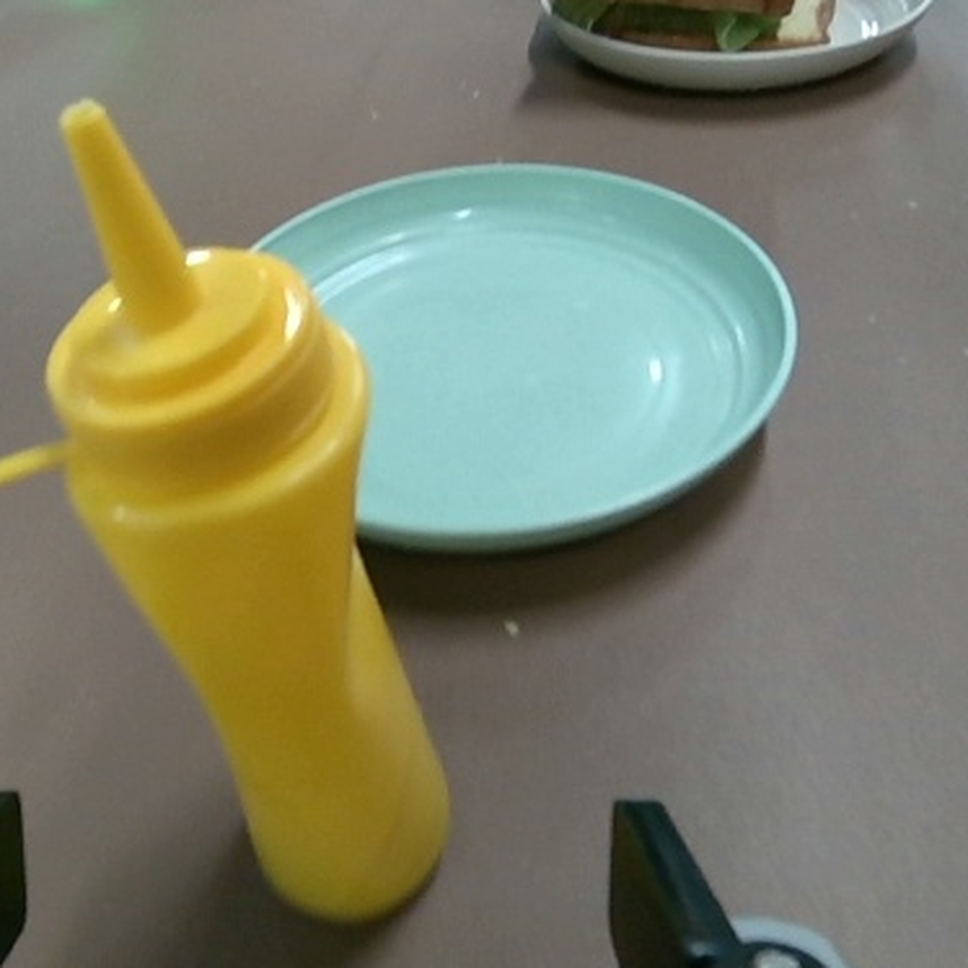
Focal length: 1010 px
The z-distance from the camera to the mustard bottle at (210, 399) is 12.4 cm.
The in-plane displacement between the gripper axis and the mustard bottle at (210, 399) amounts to 1.2 cm to the left and 7.1 cm up.
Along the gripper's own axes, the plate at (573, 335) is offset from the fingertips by 7.6 cm to the right, 7.9 cm up and 19.8 cm forward.
